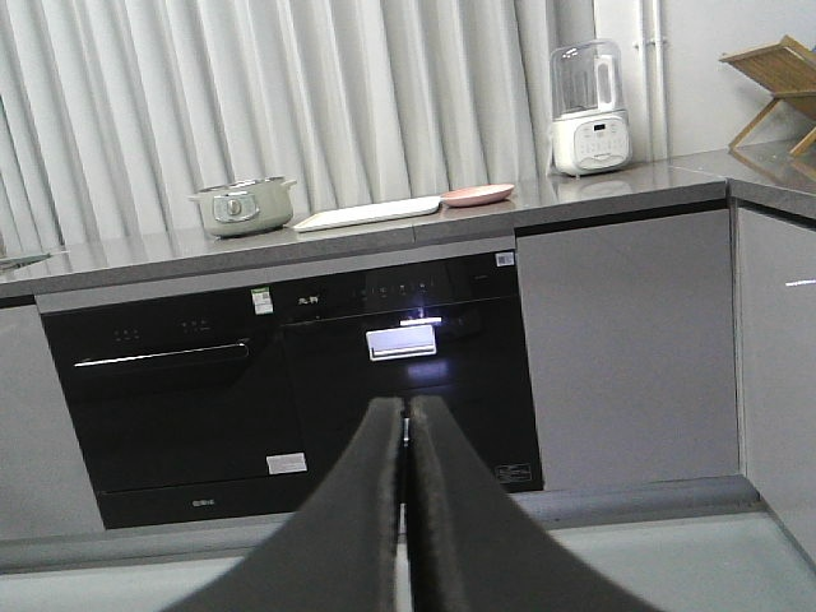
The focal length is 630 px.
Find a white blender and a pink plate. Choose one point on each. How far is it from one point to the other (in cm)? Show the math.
White blender: pixel (590, 124), depth: about 173.6 cm
Pink plate: pixel (472, 196), depth: about 154.0 cm
Gap in the image plane: about 41.1 cm
Depth gap = 173.6 - 154.0 = 19.6 cm
Straight-line distance = sqrt(gap in the image plane^2 + depth gap^2) = sqrt(41.1^2 + 19.6^2) = 45.5 cm
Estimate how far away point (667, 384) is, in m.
1.485
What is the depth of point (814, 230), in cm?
105.4
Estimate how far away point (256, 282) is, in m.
1.501
